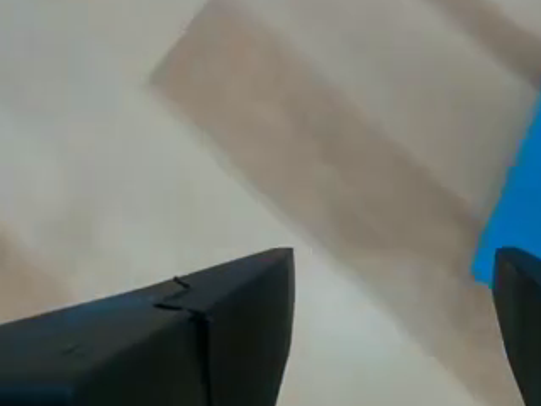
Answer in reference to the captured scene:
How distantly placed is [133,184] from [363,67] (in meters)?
0.101

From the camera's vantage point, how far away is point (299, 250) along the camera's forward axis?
0.204 meters

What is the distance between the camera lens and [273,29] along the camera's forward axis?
200 mm

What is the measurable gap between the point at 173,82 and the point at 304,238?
7.8 centimetres

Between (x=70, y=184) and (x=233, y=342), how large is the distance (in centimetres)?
18.1

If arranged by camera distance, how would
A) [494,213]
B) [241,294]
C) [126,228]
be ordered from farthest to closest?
1. [126,228]
2. [494,213]
3. [241,294]

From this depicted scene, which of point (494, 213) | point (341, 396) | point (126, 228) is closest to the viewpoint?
point (494, 213)

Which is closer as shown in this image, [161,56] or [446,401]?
[446,401]

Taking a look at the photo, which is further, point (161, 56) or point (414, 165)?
point (161, 56)

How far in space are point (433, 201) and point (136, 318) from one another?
0.140 m

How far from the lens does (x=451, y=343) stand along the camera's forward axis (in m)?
0.187

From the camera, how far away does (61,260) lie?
23.9 centimetres

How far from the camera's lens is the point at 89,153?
231 mm

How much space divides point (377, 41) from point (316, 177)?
5.3 centimetres

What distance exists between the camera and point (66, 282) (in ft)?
0.784

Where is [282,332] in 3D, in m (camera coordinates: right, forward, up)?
(0.002, 0.093, -0.021)

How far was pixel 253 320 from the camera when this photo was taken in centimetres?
7.9

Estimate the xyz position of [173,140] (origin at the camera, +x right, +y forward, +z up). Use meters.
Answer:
(-0.036, 0.217, 0.024)

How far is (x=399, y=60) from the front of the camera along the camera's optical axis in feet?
0.608

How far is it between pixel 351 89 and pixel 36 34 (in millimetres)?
134

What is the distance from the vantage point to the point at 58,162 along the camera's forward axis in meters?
0.236

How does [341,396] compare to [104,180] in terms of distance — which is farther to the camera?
[104,180]

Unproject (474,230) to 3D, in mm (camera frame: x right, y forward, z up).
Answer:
(70, 181, -9)
